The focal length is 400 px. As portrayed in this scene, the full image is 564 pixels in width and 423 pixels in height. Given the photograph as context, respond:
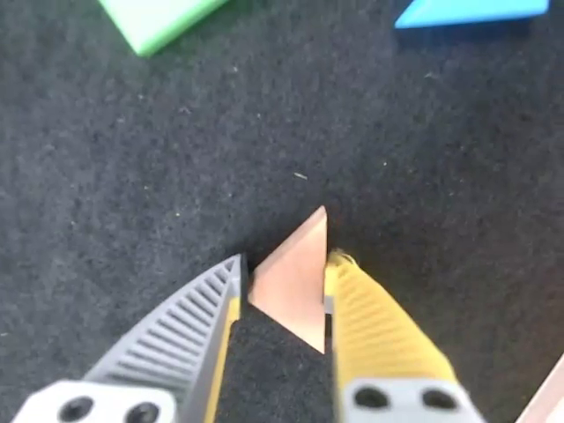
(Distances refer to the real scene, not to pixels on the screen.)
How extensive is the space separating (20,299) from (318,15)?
0.12m

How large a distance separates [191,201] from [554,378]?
0.14 m

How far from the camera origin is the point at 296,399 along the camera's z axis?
136mm

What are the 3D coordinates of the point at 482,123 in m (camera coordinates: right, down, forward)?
(0.057, -0.022, 0.109)

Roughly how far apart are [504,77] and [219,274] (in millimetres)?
92

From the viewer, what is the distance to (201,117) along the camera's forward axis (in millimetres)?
105

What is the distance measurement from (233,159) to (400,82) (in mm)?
48

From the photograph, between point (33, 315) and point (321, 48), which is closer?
point (321, 48)

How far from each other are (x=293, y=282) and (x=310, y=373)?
0.04 meters

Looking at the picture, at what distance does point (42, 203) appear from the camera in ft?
0.36

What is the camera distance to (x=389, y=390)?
0.247ft

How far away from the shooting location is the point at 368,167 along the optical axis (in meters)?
0.11

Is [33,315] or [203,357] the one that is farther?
[33,315]

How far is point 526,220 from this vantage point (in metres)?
0.12

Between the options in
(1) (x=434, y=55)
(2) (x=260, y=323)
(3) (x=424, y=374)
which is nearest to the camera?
(3) (x=424, y=374)

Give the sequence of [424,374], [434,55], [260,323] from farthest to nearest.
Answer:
[260,323]
[434,55]
[424,374]

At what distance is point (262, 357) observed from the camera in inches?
5.12

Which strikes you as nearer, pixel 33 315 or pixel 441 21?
pixel 441 21

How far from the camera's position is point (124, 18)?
88 millimetres

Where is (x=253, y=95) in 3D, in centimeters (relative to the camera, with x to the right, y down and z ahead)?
(-0.5, -2.9, 10.3)

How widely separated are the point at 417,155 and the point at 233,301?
64mm

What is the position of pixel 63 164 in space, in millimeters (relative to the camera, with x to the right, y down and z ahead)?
(-56, -11, 107)

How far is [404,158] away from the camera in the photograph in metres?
0.11
